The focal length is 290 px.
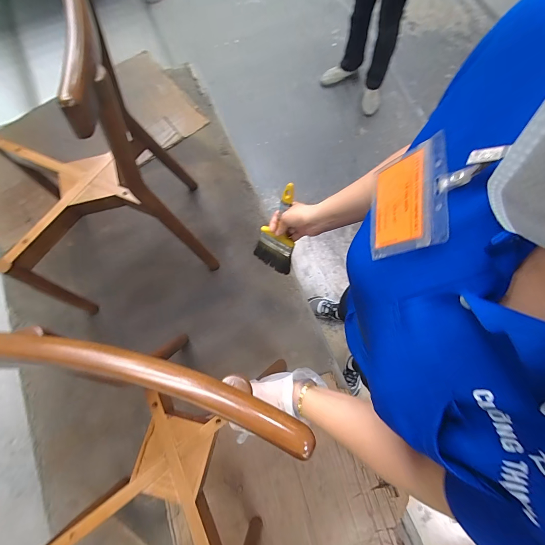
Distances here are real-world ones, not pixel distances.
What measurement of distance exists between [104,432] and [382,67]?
2.10 metres

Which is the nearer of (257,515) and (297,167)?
(257,515)

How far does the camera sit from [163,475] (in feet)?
1.85

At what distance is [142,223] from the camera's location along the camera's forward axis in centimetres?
112.8

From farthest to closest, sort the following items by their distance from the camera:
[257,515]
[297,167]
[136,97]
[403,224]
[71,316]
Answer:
1. [297,167]
2. [136,97]
3. [71,316]
4. [257,515]
5. [403,224]

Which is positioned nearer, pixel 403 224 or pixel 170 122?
pixel 403 224

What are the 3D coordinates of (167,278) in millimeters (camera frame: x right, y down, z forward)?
(-379, 21, 1036)

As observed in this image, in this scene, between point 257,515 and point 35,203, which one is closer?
point 257,515

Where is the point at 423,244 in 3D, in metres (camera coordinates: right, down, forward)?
(0.129, -0.024, 0.247)

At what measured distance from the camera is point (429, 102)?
169.9 cm

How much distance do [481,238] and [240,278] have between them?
91.5 centimetres

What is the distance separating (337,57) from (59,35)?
1.74 m

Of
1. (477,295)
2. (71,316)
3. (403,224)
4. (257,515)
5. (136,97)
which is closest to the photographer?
(477,295)

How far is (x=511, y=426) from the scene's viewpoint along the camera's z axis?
0.19 m

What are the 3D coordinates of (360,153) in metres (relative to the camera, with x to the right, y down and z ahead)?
(0.517, -0.696, 1.686)

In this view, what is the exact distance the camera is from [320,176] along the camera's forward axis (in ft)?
5.49

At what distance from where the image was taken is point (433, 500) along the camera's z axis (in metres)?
0.34

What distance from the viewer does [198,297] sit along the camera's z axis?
104.9 centimetres

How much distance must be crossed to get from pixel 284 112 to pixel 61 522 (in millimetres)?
2072

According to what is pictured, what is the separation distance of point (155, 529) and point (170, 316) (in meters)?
0.66

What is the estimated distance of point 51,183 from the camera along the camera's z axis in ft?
3.21

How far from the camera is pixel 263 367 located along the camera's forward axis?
1011 mm

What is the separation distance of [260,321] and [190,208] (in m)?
0.53
